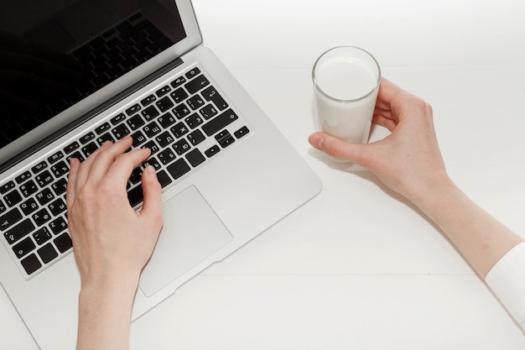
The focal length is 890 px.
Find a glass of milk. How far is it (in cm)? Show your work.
Location: (345, 92)
Edge pixels: (345, 46), (345, 140)
Apparent span = 140 - 46 = 94 px
Real span ≈ 9.3 cm
Depth = focal length · real span / apparent span = 890 · 9.3 / 94 = 88.1 cm
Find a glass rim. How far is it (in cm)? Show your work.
Location: (338, 99)
Edge pixels: (312, 77), (380, 73)
Apparent span = √((380 - 312)² + (77 - 73)²) = 68 px
Real span ≈ 6.6 cm
Depth = focal length · real span / apparent span = 890 · 6.6 / 68 = 86.4 cm
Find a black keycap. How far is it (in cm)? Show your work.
Location: (220, 122)
Edge pixels: (204, 131), (235, 113)
Apparent span = √((235 - 204)² + (131 - 113)²) = 36 px
Real span ≈ 3.8 cm
Depth = focal length · real span / apparent span = 890 · 3.8 / 36 = 93.9 cm
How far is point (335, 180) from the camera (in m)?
0.949
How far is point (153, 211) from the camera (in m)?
0.896
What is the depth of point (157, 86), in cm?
97.1
